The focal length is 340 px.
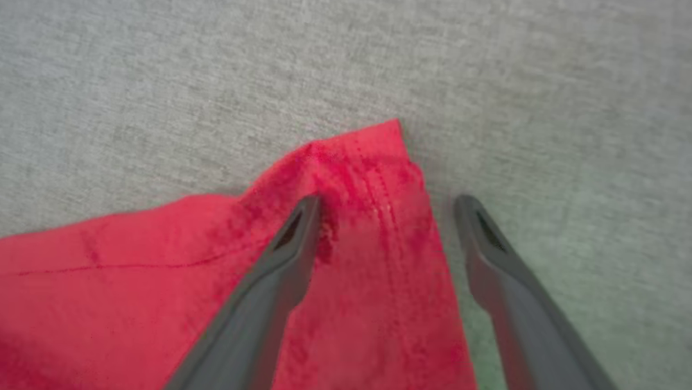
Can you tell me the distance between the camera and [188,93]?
11.2 centimetres

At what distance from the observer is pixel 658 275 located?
0.282ft

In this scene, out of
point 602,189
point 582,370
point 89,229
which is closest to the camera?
point 582,370

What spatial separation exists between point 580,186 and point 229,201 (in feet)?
0.337

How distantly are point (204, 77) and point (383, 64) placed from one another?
5.7cm

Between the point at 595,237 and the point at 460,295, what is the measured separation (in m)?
0.042

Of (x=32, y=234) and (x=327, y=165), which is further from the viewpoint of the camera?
(x=32, y=234)

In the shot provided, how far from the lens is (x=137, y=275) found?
0.380 feet

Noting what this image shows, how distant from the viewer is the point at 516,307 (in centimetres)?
6.7

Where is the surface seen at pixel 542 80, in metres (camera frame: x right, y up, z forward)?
(0.056, 0.033, 0.091)

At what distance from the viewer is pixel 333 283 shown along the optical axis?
0.336 ft

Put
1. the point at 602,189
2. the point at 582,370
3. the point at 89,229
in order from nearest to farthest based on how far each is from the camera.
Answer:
the point at 582,370 → the point at 602,189 → the point at 89,229

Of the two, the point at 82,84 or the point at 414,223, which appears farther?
the point at 82,84

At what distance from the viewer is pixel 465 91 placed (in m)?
0.095

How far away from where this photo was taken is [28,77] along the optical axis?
0.409 ft

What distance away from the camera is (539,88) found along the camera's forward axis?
0.298ft

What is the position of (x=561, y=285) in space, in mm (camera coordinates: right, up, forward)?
(62, -26, 91)

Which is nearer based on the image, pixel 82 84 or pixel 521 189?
pixel 521 189

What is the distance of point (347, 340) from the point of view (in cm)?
10.2

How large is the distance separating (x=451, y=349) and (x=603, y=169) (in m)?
0.067

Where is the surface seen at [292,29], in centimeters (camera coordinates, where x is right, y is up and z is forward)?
(-1.6, 5.1, 10.5)

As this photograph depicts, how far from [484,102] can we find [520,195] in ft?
0.094
